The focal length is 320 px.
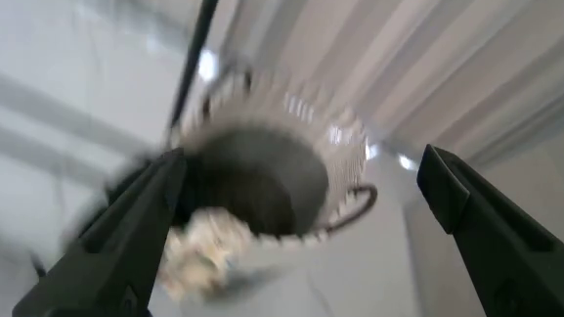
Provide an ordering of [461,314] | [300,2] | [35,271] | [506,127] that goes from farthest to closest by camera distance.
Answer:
[506,127]
[300,2]
[461,314]
[35,271]

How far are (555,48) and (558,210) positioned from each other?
0.586m

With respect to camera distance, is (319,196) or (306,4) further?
(306,4)

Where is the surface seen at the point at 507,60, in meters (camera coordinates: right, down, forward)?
(0.808, -0.352, 1.128)

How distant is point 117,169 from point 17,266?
0.324 metres

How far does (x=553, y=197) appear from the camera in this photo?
89.9 centimetres

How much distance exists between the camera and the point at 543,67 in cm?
113.2

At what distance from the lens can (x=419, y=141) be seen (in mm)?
1472

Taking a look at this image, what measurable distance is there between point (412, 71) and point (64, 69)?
48.27 inches

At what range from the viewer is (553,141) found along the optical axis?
977 millimetres

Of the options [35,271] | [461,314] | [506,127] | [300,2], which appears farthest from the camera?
[506,127]

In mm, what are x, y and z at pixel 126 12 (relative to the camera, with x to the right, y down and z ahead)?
(-625, -587, 1256)

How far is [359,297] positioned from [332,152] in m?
0.509

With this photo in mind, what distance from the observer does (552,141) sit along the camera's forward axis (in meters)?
0.980

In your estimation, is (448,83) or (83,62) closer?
(83,62)

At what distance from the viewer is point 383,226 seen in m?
1.236

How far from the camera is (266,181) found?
92.9cm

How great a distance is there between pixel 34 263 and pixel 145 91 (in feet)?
2.109

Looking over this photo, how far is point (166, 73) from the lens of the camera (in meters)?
1.213

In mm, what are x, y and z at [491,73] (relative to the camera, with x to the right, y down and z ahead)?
(778, -314, 1173)

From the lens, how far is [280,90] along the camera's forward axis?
695mm

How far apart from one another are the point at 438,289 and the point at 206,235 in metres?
0.977
